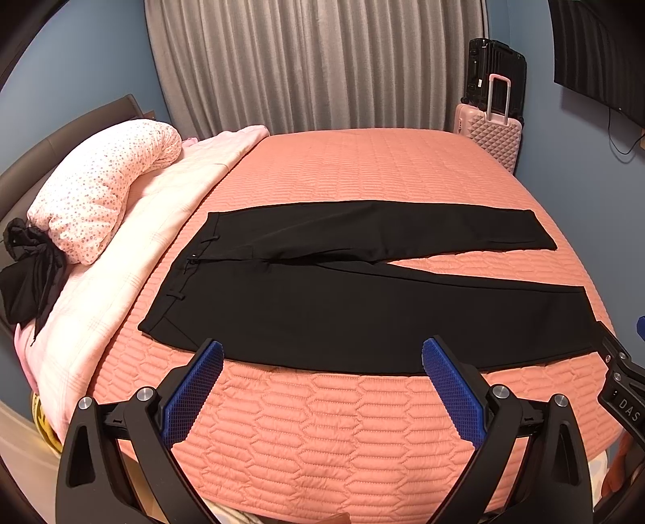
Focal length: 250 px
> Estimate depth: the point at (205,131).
166.2 cm
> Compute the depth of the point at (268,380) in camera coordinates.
36.8 cm
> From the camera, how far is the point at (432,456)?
25.8 cm
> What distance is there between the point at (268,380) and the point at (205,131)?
206.9 cm
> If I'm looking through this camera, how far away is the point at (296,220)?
62.8 cm
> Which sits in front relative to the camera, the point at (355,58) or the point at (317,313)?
the point at (317,313)
